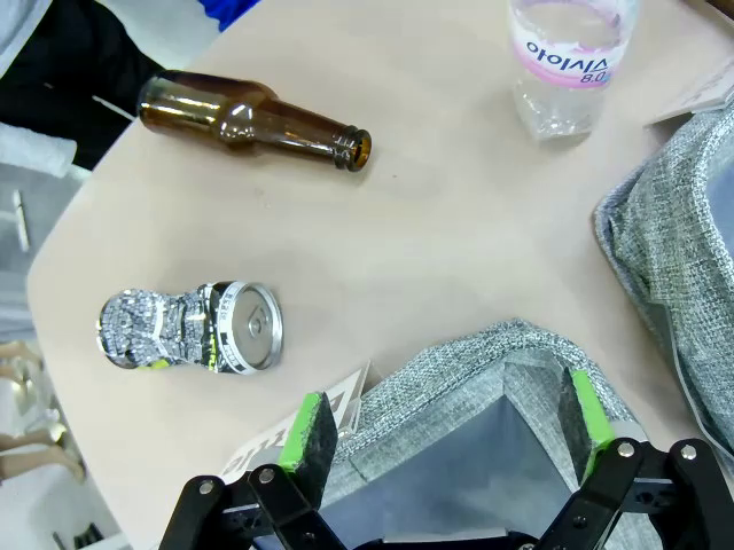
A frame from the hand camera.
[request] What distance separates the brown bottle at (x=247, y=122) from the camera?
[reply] 24.8 centimeters.
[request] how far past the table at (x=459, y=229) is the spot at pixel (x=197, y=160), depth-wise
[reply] 6.2 centimeters.
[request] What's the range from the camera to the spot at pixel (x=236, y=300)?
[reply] 23.0 centimeters.
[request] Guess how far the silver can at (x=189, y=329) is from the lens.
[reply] 24.0 centimeters.
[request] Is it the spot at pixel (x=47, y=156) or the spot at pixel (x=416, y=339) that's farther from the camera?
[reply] The spot at pixel (x=47, y=156).
